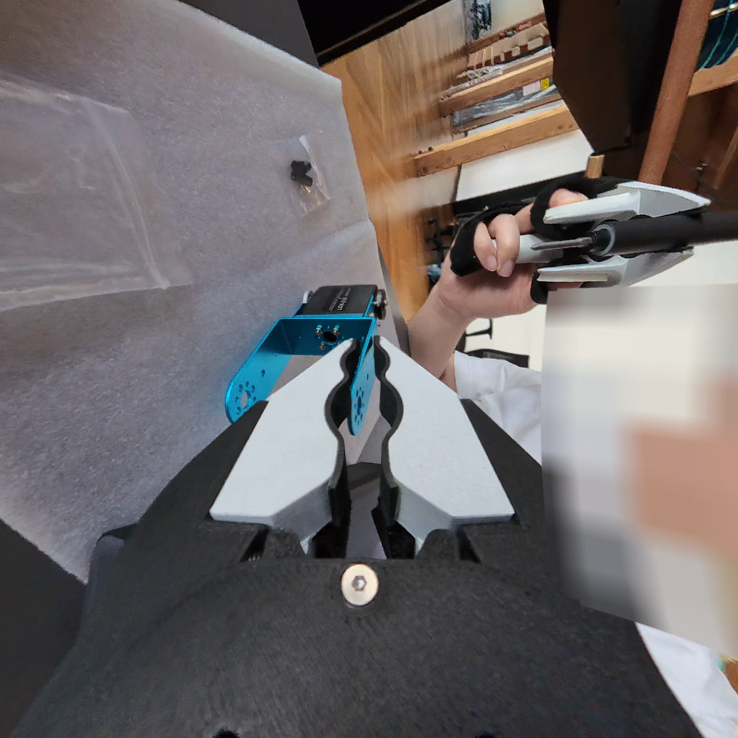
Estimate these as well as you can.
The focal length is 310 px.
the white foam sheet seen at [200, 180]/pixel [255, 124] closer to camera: white foam sheet seen at [200, 180]
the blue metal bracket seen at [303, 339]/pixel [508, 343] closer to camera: blue metal bracket seen at [303, 339]
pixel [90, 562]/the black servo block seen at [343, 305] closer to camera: pixel [90, 562]
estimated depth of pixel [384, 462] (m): 0.075
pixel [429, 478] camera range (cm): 7.1
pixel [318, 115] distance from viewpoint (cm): 22.8
